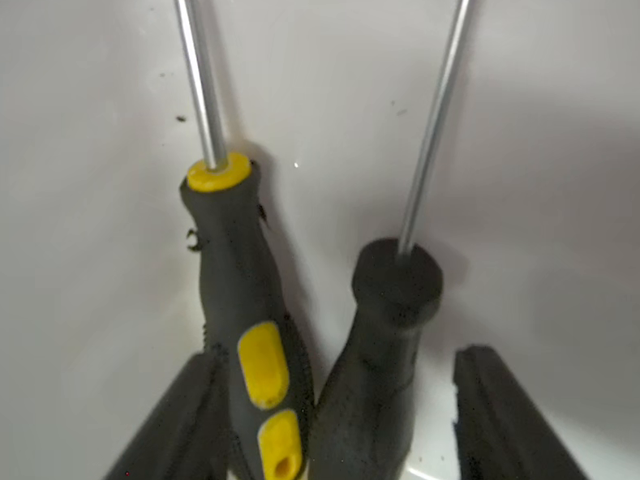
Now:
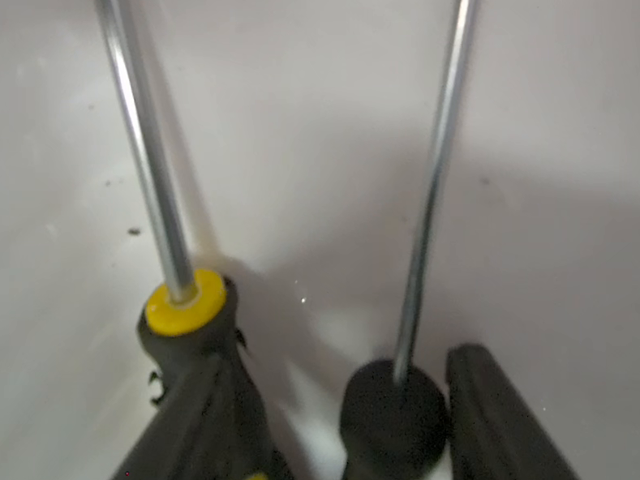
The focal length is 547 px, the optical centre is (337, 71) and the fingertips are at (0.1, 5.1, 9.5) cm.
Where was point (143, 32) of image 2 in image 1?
out of view
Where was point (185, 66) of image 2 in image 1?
out of view
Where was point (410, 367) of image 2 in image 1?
[412, 245]
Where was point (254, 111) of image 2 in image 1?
[288, 23]
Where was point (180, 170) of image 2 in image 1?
[219, 69]
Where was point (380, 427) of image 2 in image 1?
[386, 283]
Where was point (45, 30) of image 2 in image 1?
out of view
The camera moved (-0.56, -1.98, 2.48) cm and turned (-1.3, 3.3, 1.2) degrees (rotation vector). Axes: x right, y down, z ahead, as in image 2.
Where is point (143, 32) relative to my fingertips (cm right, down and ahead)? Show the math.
Same point in image 1: out of view, so can't triangulate
Depth ~ 8.6 cm
Right of the camera = (x - centre x) * depth / focal length = (143 - 337) * 8.6 / 547 = -3.1 cm
Down from the camera = (y - centre y) * depth / focal length = (32 - 71) * 8.6 / 547 = -0.6 cm
From the fingertips = (right, down, depth) - fingertips = (-3.1, -0.6, 8.6) - (0.1, 5.1, 9.5) = (-3.2, -5.7, -0.9) cm
Would closing now pinch that exact spot? no
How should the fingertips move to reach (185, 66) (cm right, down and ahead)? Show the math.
Same point in image 1: out of view, so can't triangulate
Depth ~ 8.6 cm
Right of the camera = (x - centre x) * depth / focal length = (185 - 337) * 8.6 / 547 = -2.4 cm
Down from the camera = (y - centre y) * depth / focal length = (66 - 71) * 8.6 / 547 = -0.1 cm
From the fingertips = (right, down, depth) - fingertips = (-2.4, -0.1, 8.6) - (0.1, 5.1, 9.5) = (-2.5, -5.2, -0.9) cm
Would closing now pinch that exact spot? no
